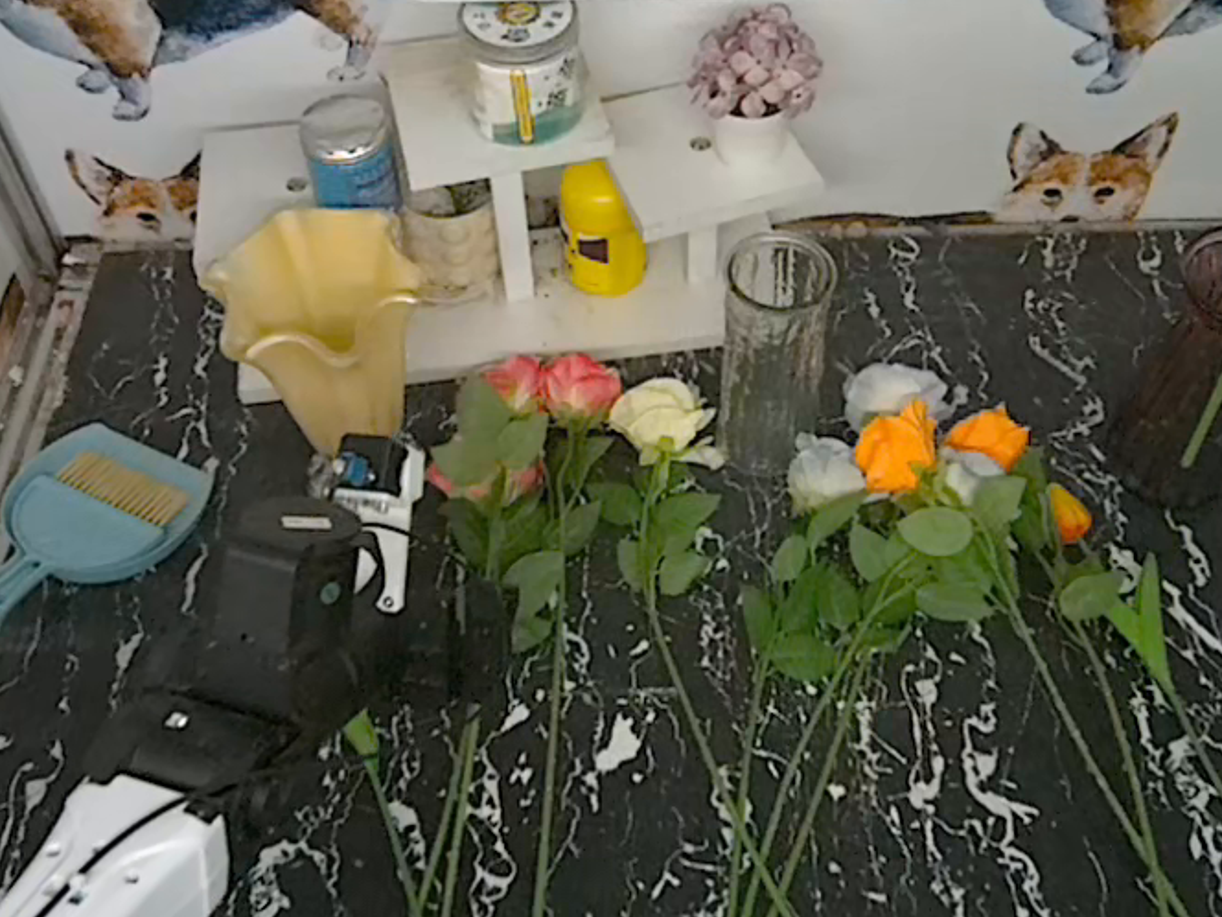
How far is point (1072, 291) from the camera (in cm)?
120.2
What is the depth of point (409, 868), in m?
0.88
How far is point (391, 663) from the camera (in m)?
0.72
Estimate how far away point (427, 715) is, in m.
0.95
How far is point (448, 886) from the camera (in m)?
0.86
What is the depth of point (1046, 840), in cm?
89.3
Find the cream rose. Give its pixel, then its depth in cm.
(661, 426), 105.9 cm
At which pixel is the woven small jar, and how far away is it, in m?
(451, 231), 1.137 m
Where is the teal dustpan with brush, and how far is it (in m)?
(91, 503), 1.052 m
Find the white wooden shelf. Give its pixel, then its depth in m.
(610, 236), 1.112 m
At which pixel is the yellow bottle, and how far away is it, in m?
(608, 247), 1.122 m
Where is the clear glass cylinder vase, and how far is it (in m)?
(777, 304), 0.941 m
